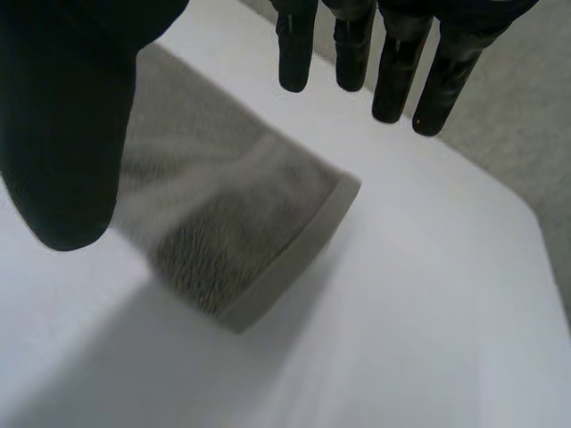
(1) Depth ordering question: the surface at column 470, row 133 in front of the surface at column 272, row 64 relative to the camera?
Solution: nope
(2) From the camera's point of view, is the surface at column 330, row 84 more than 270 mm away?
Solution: yep
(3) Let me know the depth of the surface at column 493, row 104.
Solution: about 557 mm
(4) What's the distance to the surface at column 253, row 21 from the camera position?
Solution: about 588 mm
